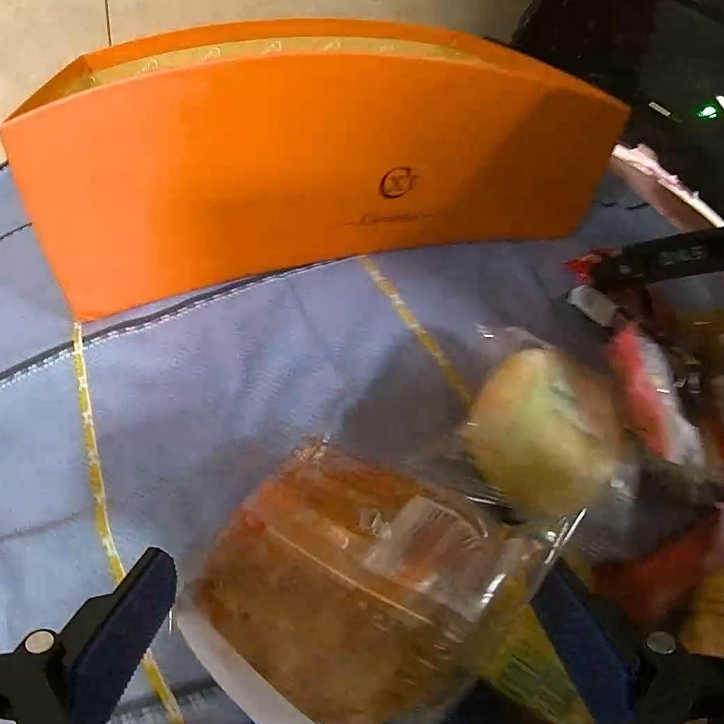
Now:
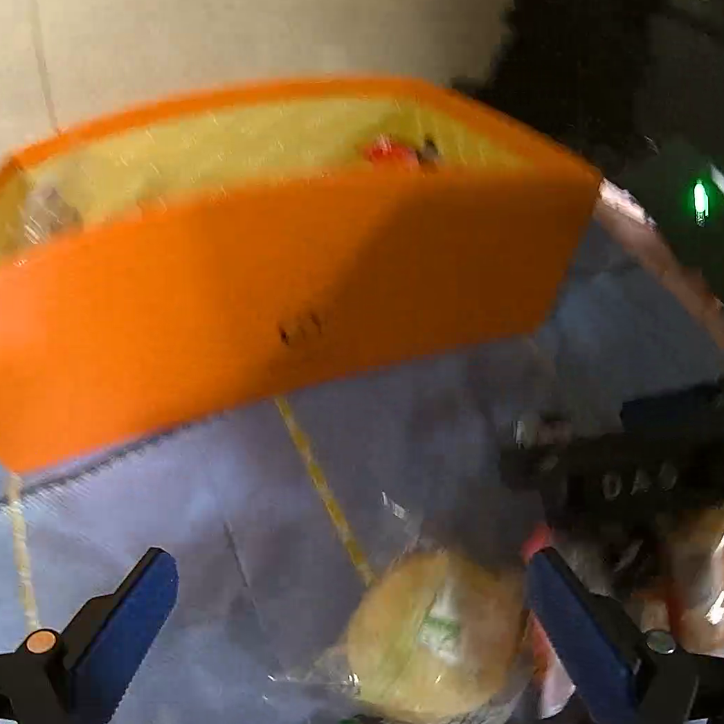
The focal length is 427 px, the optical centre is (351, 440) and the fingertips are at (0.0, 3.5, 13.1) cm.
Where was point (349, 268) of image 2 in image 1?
[444, 136]
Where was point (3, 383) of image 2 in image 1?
[104, 196]
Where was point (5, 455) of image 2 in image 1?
[78, 293]
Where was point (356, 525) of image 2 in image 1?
[449, 354]
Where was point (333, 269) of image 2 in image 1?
[432, 134]
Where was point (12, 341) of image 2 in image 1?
[121, 151]
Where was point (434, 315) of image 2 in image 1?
[497, 201]
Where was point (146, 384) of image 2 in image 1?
[246, 221]
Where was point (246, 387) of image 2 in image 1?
[336, 242]
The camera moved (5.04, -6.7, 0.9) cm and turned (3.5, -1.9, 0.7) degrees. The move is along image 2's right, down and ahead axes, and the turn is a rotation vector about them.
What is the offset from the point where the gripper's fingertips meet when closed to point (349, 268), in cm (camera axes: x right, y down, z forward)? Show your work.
In image 1: (444, 136)
Lens distortion: too large to triangulate
Estimated depth ≈ 17.3 cm
Right of the camera ≈ -0.1 cm
Down from the camera ≈ -7.4 cm
From the fingertips = (right, down, depth) − fingertips = (-0.1, -7.4, 17.3) − (0.0, 3.5, 13.1) = (-0.1, -10.9, 4.2) cm
Between the fingers? no
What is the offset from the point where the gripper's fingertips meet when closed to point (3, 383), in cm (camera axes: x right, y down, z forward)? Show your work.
In image 1: (104, 196)
Lens distortion: too large to triangulate
Estimated depth ≈ 13.9 cm
Right of the camera ≈ -15.2 cm
Down from the camera ≈ -2.5 cm
From the fingertips = (right, down, depth) − fingertips = (-15.2, -2.5, 13.9) − (0.0, 3.5, 13.1) = (-15.2, -6.0, 0.8) cm
Between the fingers? no
